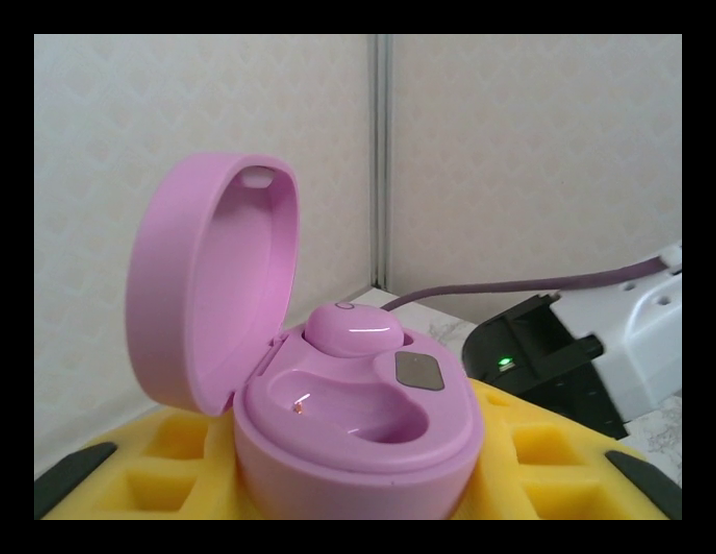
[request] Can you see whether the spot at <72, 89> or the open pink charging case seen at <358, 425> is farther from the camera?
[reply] spot at <72, 89>
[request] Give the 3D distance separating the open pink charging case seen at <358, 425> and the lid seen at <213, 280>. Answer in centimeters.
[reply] 3.5
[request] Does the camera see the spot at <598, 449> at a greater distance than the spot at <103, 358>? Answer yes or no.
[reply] No
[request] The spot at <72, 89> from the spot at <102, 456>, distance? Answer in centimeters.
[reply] 52.2
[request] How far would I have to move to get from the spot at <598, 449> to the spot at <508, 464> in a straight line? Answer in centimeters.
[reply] 1.6
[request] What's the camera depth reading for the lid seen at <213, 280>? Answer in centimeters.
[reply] 7.1
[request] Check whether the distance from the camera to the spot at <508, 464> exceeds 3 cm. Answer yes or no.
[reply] Yes
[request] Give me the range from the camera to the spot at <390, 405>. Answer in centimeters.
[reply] 6.7
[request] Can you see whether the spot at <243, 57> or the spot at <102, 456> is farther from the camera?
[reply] spot at <243, 57>
